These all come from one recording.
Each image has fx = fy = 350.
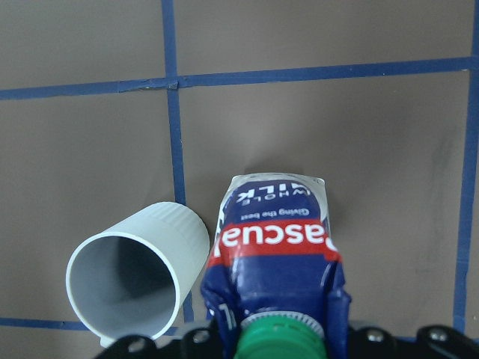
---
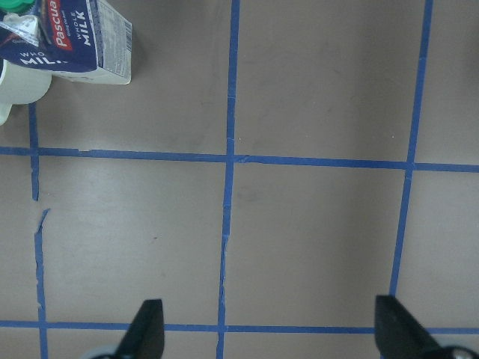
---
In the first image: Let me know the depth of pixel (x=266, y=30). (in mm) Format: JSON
{"estimate_mm": 278}
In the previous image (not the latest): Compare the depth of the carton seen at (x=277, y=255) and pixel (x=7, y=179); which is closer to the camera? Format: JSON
{"estimate": "carton seen at (x=277, y=255)"}
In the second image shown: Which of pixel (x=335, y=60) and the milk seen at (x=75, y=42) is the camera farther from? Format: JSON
{"estimate": "pixel (x=335, y=60)"}
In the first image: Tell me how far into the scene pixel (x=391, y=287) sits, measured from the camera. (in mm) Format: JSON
{"estimate_mm": 303}
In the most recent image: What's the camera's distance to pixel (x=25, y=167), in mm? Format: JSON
{"estimate_mm": 436}
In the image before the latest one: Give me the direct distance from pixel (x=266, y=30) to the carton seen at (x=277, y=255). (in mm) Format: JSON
{"estimate_mm": 212}
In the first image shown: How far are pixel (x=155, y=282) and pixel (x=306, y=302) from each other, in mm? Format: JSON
{"estimate_mm": 227}
